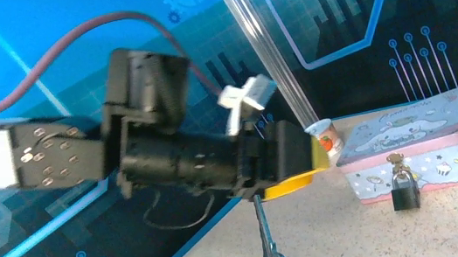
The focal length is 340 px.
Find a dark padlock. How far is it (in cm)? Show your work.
Location: (405, 194)
Opposite edges: (405, 170), (405, 209)
Apparent size = 209 - 170 = 39 px
True size: about 5.1 cm
Distance = focal length * true size / apparent size = 340 * 5.1 / 39 = 44.5 cm
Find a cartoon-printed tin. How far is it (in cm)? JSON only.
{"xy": [435, 132], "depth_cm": 41.7}
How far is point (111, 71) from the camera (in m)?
0.296
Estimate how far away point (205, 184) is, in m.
0.334
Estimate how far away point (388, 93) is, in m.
0.798
